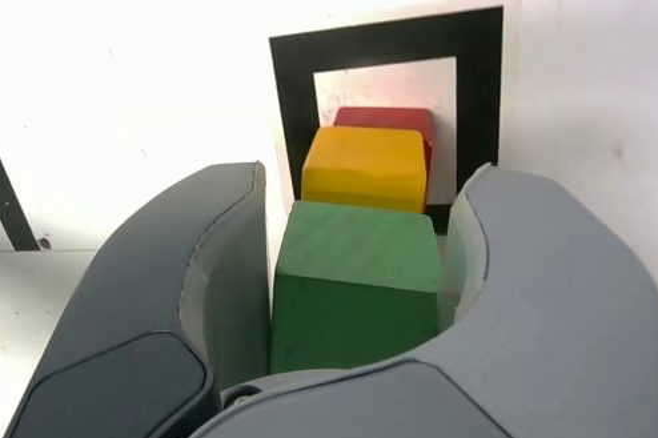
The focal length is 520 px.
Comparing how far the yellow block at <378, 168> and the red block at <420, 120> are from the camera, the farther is the red block.
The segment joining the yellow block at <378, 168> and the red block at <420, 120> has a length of 6.7 cm.
